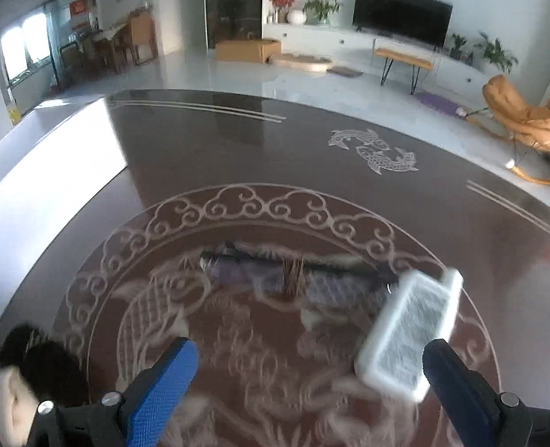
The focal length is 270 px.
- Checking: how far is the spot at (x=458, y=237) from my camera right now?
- 22.2 cm from the camera.
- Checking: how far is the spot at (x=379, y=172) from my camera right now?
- 28.8 cm from the camera.
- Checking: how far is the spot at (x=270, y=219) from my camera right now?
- 24.1 cm from the camera.
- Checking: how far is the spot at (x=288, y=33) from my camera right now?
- 250.9 cm from the camera.
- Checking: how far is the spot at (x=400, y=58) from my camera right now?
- 190.9 cm from the camera.
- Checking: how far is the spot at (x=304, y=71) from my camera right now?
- 228.1 cm from the camera.
